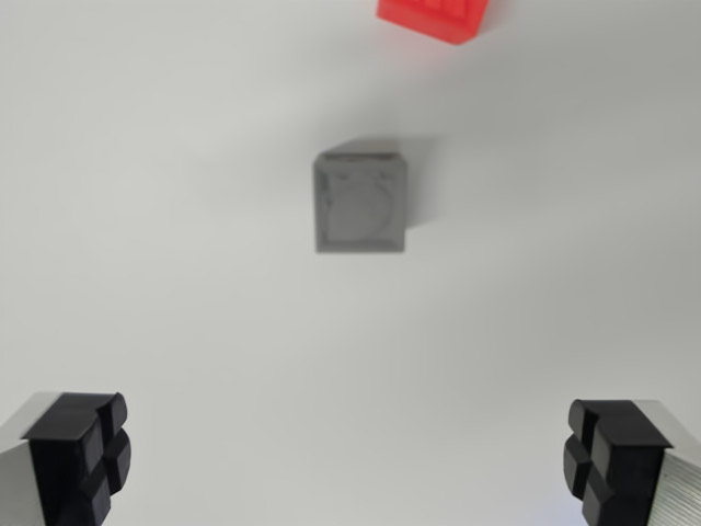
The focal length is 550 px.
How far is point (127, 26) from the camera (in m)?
0.344
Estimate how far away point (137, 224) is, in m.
0.381
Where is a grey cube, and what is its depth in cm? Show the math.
Pixel: (358, 186)
Edge pixels: (315, 201), (405, 201)
Apparent size = 405 − 315 = 90 px
Actual size ≈ 5.2 cm
Distance = focal length × actual size / apparent size = 550 × 5.2 / 90 = 31.8 cm
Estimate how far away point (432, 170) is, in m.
0.368
